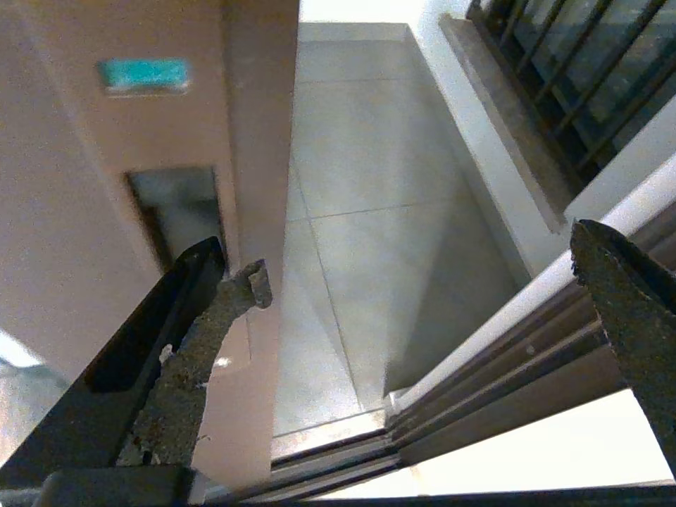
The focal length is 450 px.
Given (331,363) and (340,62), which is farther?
(340,62)

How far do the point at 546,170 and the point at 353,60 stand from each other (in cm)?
84.7

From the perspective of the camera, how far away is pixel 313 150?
150.9 cm

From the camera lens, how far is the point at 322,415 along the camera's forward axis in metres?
1.160

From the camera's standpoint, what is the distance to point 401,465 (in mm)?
1090

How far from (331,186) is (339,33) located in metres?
0.708

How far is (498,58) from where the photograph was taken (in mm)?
1460

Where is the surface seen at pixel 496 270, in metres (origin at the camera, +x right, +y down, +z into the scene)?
(0.506, 0.052, 1.416)

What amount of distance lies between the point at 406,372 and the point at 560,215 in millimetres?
610

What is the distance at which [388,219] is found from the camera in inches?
56.59

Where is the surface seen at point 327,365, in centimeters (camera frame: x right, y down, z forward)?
(-2.4, 29.7, 121.6)

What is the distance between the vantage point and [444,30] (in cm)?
153.9

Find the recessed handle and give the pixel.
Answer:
(179, 208)

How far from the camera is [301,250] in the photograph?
1349 mm

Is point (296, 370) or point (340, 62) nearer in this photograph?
point (296, 370)

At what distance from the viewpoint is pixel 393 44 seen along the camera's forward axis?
1.778m

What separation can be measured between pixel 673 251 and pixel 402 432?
84.2 cm
